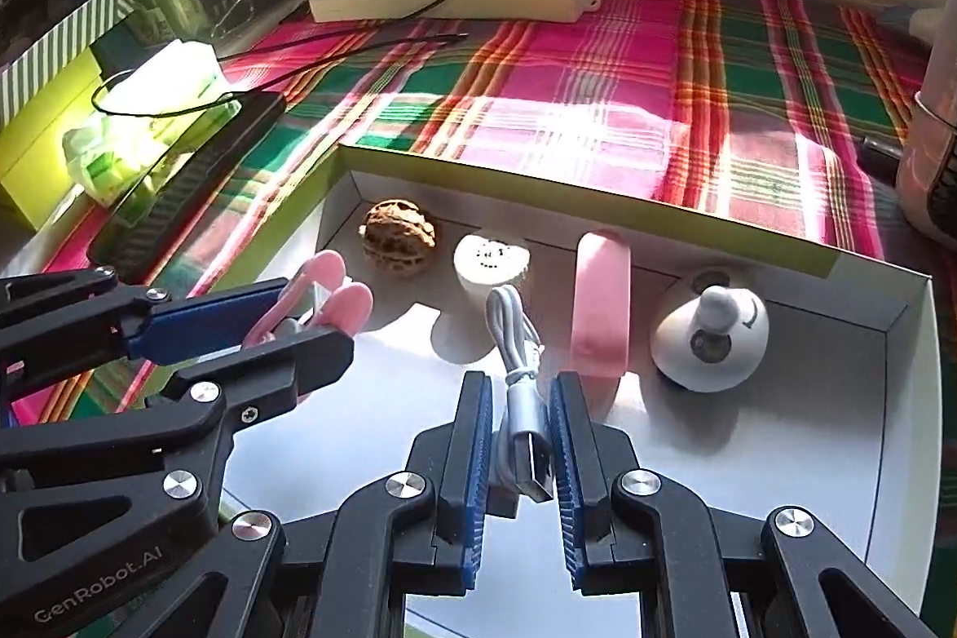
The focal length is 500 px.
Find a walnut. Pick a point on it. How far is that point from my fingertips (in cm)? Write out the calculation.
Where the fingertips would meet: at (518, 399), depth: about 12.9 cm
Walnut: at (398, 234), depth: about 18.2 cm
Forward = object depth - fingertip depth = 18.2 - 12.9 = 5.3 cm
Right of the fingertips: about -4.4 cm
Down from the fingertips: about -4.6 cm
Distance = sqrt(forward^2 + right^2 + down^2) = sqrt(5.3^2 + (-4.4)^2 + (-4.6)^2) = 8.3 cm
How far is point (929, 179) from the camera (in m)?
0.155
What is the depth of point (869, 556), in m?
0.105
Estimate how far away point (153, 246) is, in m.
0.227
